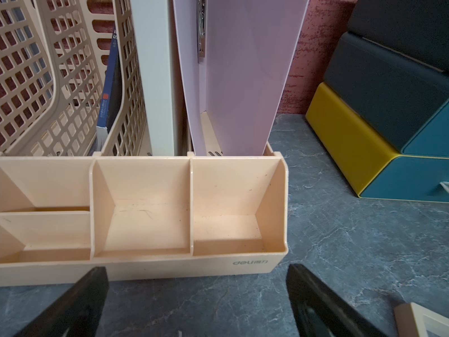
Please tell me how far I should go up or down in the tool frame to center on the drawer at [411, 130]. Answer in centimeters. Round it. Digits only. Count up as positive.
3
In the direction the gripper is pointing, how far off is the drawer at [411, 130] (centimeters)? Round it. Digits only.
14
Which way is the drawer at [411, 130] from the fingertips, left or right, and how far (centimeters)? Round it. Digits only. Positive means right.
24
